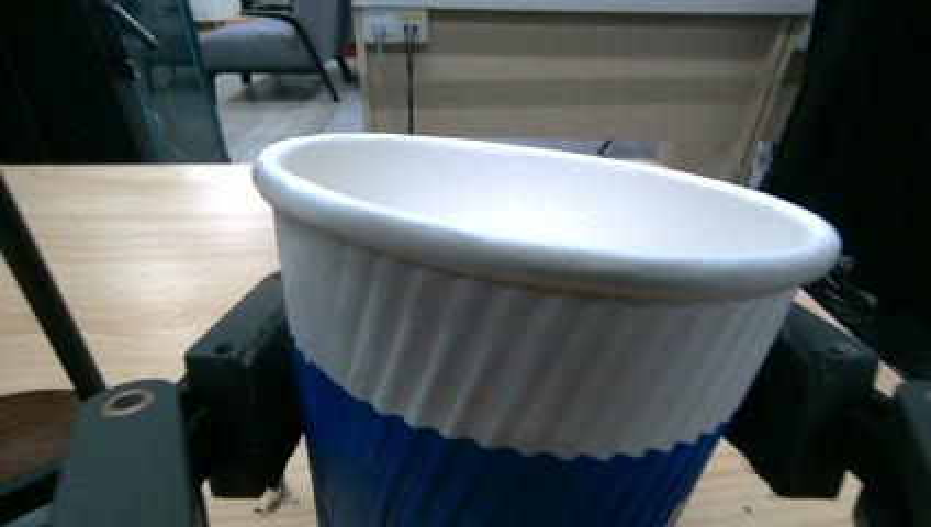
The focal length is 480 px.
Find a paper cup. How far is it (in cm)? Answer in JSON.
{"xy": [539, 330], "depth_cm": 4.7}
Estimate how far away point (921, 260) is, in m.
0.99
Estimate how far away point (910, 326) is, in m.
1.01
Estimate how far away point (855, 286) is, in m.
1.12
